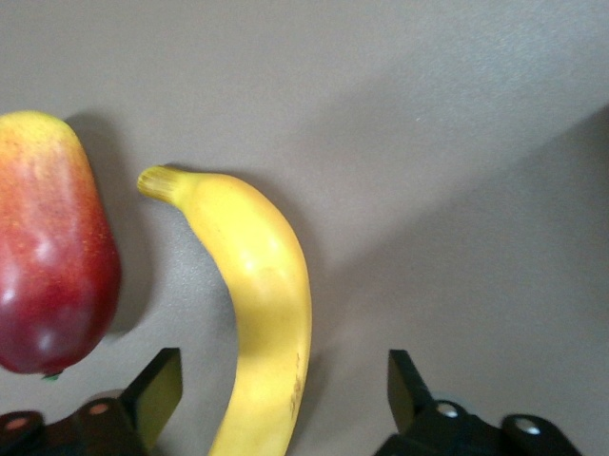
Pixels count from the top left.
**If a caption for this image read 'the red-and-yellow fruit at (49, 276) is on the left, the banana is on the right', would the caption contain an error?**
no

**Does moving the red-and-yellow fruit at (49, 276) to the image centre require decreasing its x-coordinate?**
no

